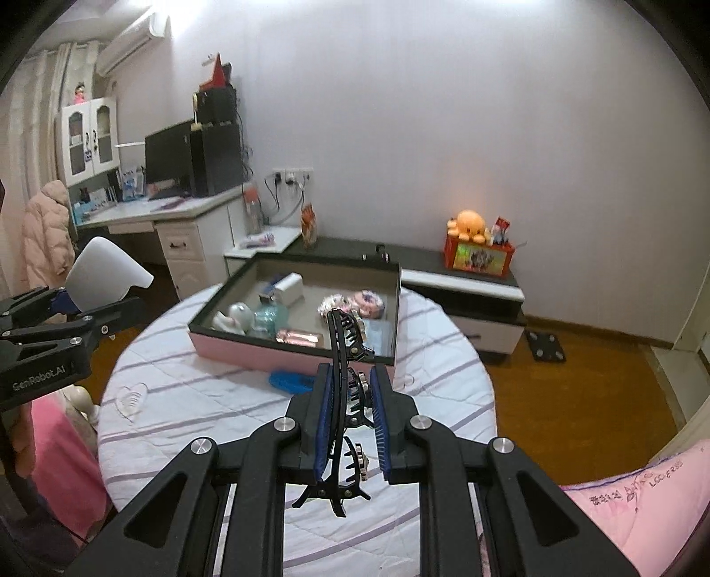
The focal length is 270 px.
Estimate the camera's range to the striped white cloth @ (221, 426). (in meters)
0.268m
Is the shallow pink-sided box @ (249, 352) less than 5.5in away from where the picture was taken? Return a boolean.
false
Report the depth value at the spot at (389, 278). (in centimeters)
48.7cm
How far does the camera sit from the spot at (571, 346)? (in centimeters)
133.5cm
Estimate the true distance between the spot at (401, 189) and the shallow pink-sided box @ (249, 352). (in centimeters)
122.5cm
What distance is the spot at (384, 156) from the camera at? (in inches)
47.8in
